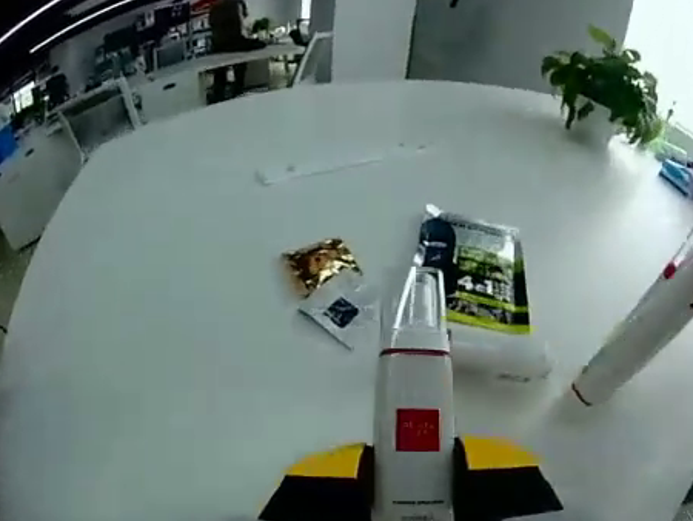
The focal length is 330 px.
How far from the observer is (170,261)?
33.3 cm

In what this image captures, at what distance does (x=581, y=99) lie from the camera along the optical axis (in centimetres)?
63.4

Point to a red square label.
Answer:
(415, 446)

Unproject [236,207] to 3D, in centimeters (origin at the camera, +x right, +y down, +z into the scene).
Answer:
(-14.4, -7.0, 40.3)

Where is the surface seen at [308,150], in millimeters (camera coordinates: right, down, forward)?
(-67, -184, 525)

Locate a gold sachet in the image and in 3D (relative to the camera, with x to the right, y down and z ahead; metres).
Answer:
(316, 264), at (-0.029, 0.003, 0.316)

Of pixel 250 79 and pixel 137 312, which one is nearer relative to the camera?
pixel 137 312

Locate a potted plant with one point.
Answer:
[599,79]

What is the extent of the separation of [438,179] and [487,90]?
0.883 meters

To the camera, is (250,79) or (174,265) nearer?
(174,265)

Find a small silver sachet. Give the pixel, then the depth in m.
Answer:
(339,310), 0.273 m

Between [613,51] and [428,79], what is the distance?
289.5 cm

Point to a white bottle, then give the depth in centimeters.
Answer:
[499, 353], 20.6 centimeters

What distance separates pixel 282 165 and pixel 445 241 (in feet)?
0.928

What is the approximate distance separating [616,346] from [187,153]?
69.2 centimetres

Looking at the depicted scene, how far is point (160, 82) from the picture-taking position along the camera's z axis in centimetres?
164.6

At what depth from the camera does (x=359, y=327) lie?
0.856ft

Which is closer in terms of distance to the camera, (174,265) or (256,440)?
(256,440)

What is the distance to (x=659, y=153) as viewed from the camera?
831 millimetres

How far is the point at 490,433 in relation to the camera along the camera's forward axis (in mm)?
187

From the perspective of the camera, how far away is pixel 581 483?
14.4cm

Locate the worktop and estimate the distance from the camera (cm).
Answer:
[176,353], 24.6 cm

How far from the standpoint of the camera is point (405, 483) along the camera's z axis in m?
0.083
